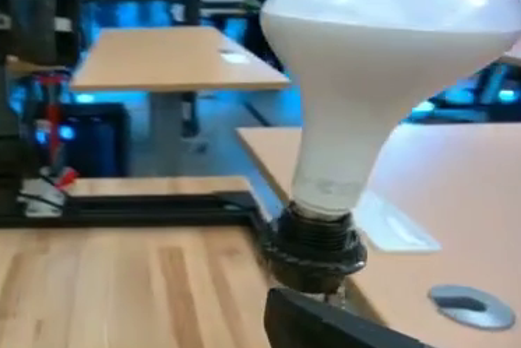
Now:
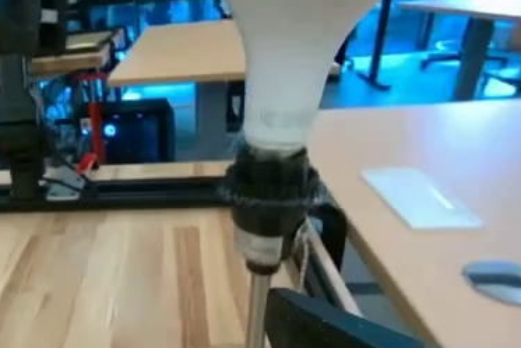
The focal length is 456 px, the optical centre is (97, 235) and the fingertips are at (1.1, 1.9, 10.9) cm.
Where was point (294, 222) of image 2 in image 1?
[334, 282]
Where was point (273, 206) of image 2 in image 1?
[317, 266]
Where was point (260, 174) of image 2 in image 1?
[307, 234]
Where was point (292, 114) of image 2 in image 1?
[350, 183]
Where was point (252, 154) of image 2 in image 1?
[299, 215]
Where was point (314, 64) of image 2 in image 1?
[370, 139]
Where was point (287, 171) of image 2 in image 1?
[332, 234]
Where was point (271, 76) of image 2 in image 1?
[329, 147]
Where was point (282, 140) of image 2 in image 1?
[332, 206]
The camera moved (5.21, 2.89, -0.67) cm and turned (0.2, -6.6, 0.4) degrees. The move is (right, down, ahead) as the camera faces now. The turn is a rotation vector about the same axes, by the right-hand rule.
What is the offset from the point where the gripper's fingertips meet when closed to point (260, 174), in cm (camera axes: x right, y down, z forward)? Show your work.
Match in image 1: (307, 234)
Lens distortion: small
Corrected for the turn = (307, 234) rotated by (-0.2, 6.6, -0.4) degrees = (375, 234)
Shift in x = 375 - 260 = 115 px
Pixels from centre = 375 - 97 = 278 px
Depth = (focal length * move right - pixels from centre * move ahead) / shift = (456 * 5.21 - 278 * (-0.67)) / 115 = (2375.76 - (-186.26)) / 115 = 2562.02 / 115 = 22.3 cm
Right of the camera = (x - centre x) * depth / focal length = (260 - 97) * 22.3 / 456 = 8.0 cm
Down from the camera = (y - centre y) * depth / focal length = (174 - 235) * 22.3 / 456 = -3.0 cm
Offset = (right, down, depth) - fingertips = (8.0, -3.0, 22.3) - (1.1, 1.9, 10.9) = (6.9, -4.9, 11.4) cm
Between the fingers? no
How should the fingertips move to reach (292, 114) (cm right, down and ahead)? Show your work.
Match in image 1: (350, 183)
Lens distortion: small
Corrected for the turn = (350, 183) rotated by (-0.2, 6.6, -0.4) degrees = (423, 179)
Shift in x = 423 - 292 = 131 px
Pixels from centre = 423 - 97 = 326 px
Depth = (focal length * move right - pixels from centre * move ahead) / shift = (456 * 5.21 - 326 * (-0.67)) / 131 = (2375.76 - (-218.42)) / 131 = 2594.18 / 131 = 19.8 cm
Right of the camera = (x - centre x) * depth / focal length = (292 - 97) * 19.8 / 456 = 8.5 cm
Down from the camera = (y - centre y) * depth / focal length = (114 - 235) * 19.8 / 456 = -5.3 cm
Offset = (right, down, depth) - fingertips = (8.5, -5.3, 19.8) - (1.1, 1.9, 10.9) = (7.4, -7.2, 8.9) cm
Between the fingers? no
